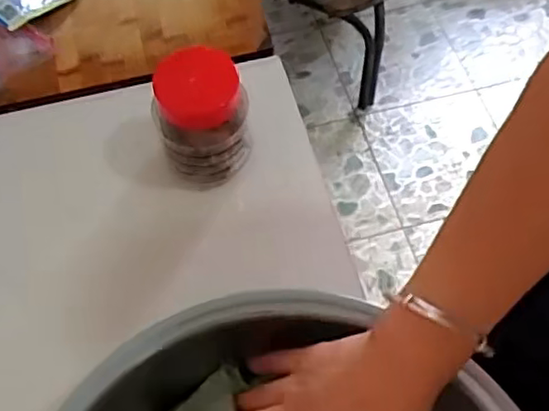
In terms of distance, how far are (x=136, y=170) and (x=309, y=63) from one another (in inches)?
44.10

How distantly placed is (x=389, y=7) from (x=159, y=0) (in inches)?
43.93

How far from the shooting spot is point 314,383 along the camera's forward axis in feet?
1.324

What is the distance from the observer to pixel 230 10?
731 millimetres

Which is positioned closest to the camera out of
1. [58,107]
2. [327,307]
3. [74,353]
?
[327,307]

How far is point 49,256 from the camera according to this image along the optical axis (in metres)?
0.586

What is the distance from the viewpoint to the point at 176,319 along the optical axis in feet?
1.438

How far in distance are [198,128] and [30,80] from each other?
235 mm

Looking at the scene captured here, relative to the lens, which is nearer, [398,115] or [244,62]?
[244,62]

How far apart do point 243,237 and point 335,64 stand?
1148mm

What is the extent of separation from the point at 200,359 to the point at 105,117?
0.926 ft

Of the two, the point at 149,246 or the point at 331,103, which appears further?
the point at 331,103

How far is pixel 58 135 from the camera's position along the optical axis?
0.647 meters

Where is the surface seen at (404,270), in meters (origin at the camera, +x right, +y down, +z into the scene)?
(0.270, 0.133, 1.393)

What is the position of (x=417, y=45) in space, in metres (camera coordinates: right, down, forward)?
(0.369, -0.411, 1.694)

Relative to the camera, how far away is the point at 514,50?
1688mm

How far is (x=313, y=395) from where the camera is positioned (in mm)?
401

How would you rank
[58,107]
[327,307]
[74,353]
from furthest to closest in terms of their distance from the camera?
[58,107] > [74,353] > [327,307]

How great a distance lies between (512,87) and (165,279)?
1300 millimetres

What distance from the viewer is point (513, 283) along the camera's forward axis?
0.350 metres

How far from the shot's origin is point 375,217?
145.6 cm

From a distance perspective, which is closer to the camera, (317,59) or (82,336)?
(82,336)

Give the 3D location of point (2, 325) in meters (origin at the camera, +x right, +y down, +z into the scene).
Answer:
(-0.230, 0.101, 0.560)
